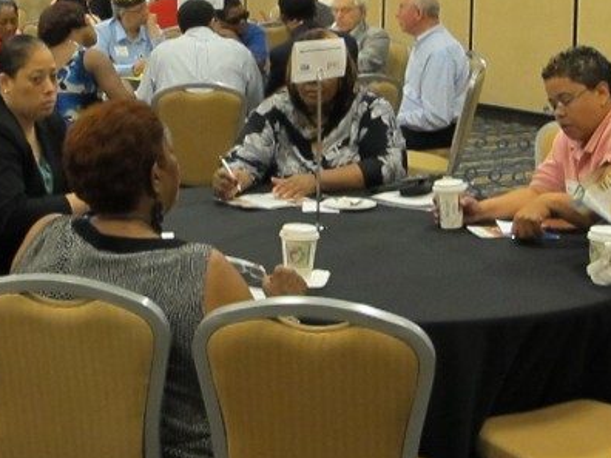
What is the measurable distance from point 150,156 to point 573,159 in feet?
5.96

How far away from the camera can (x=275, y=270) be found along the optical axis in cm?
338

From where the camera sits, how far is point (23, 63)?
14.6 ft

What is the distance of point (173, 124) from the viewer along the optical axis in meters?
6.74

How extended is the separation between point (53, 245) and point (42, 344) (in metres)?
0.35

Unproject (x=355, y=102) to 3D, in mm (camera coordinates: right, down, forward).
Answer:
(161, -410, 5256)

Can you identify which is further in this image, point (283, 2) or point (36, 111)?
point (283, 2)

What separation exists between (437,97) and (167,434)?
4.81 metres

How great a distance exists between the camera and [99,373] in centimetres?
291

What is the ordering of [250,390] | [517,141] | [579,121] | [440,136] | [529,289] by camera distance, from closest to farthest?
1. [250,390]
2. [529,289]
3. [579,121]
4. [440,136]
5. [517,141]

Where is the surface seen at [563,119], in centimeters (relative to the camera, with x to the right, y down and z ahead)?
(70, -30, 451)

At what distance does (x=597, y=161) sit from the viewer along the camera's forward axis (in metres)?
4.46

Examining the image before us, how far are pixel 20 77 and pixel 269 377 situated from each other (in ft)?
6.52

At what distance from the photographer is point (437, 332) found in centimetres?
332

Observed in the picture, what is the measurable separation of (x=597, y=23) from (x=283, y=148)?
25.5 ft

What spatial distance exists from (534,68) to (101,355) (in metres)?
10.7

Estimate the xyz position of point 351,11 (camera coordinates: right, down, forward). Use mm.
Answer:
(268, -1300, 9684)

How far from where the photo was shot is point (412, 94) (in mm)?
7805

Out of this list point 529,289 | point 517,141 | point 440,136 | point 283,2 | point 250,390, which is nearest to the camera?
point 250,390

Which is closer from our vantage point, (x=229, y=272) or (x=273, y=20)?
(x=229, y=272)

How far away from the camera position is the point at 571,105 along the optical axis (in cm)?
447

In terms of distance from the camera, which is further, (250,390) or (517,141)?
(517,141)

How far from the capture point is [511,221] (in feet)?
14.7
